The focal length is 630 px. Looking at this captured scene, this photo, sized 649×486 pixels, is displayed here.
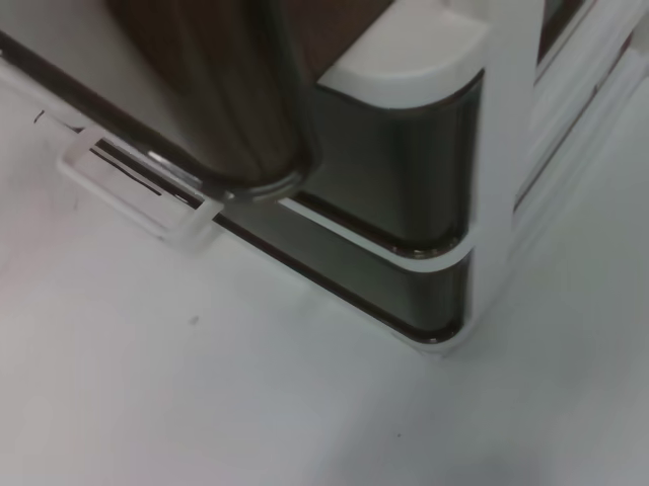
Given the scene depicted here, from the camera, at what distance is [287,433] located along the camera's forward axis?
31.1 centimetres

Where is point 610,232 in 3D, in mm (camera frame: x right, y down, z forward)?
(154, -3, 324)

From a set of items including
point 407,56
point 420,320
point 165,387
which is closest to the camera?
point 407,56

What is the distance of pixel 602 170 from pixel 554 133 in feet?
0.400

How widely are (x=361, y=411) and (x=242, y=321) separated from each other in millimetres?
77

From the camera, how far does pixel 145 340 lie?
34.0 cm

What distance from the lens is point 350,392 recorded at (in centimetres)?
31.4

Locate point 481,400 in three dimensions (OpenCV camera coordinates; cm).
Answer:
(8.3, 7.8, 30.4)

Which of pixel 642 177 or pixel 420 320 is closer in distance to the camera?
pixel 420 320

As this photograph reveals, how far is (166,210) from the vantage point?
1.219 ft

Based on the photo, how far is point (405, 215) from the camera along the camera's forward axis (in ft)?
0.651

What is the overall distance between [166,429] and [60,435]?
5.7 centimetres

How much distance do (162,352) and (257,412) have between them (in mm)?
61

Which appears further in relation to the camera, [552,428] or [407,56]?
[552,428]

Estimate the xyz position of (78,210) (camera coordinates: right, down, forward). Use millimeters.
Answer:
(-137, -16, 379)

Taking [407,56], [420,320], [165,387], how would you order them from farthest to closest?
[165,387] > [420,320] > [407,56]

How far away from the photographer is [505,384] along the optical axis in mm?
305

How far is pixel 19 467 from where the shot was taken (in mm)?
325

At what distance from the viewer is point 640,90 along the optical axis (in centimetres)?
35.0

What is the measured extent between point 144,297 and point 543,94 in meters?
0.230

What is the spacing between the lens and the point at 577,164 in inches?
13.10

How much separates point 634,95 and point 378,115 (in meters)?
0.259
